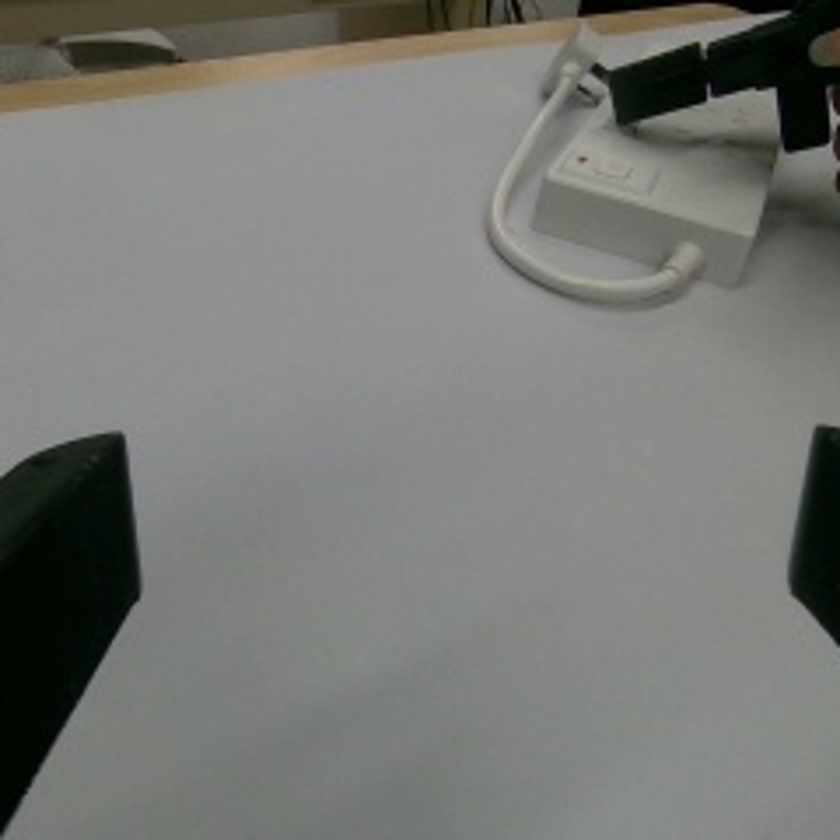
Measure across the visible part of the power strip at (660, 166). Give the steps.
Physical size: about 8.2 cm
Edge pixels: (575, 142), (764, 195)
Apparent size = sqrt((764 - 575)^2 + (195 - 142)^2) = 196 px
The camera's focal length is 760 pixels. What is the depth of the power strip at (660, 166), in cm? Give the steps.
Distance from the camera = focal length * physical size / apparent size = 760 * 8.2 / 196 = 31.8 cm
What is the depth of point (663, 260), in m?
0.307
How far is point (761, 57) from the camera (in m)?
0.288
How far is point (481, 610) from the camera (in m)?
0.191
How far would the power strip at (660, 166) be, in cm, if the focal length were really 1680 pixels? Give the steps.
Distance from the camera = focal length * physical size / apparent size = 1680 * 8.2 / 196 = 70.3 cm
